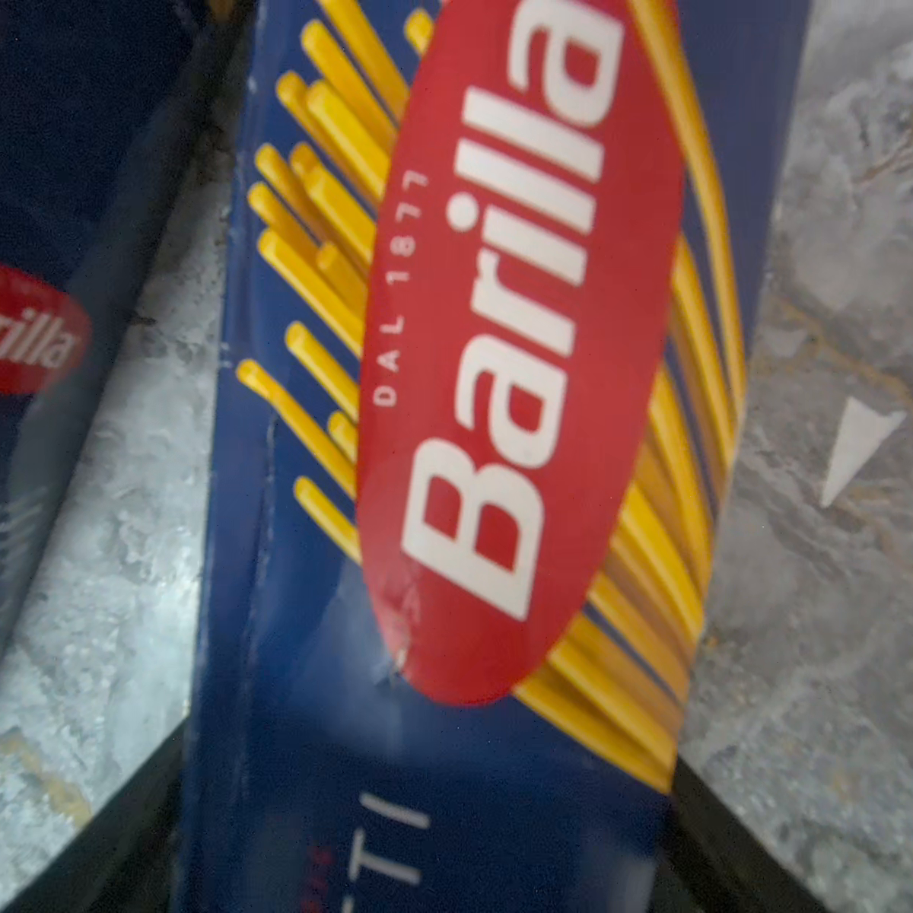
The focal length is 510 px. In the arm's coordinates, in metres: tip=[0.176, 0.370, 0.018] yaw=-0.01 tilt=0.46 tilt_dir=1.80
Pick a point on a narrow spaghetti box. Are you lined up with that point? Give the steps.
Narrow spaghetti box: pixel (507, 169)
Spot straight below the gripper: (397, 719)
Error right in the image: about 0.016 m
Error up in the image: about 0.080 m
Image right, in the arm's axes = (cos(yaw), sin(yaw)) = (cos(-0.01), sin(-0.01)) = (1.000, -0.010)
Image up, in the arm's axes = (-sin(yaw), cos(yaw)) = (0.010, 1.000)
Move = error right * image right + error up * image up = 0.016 * (1.000, -0.010) + 0.080 * (0.010, 1.000) = (0.017, 0.080) m
Target = tip + move = (0.176, 0.370) + (0.017, 0.080) = (0.193, 0.450) m
Length of the move = sqrt(0.017^2 + 0.080^2) = 0.082 m
Lined up (within 0.02 m)? 0.082 >= 0.02, so no
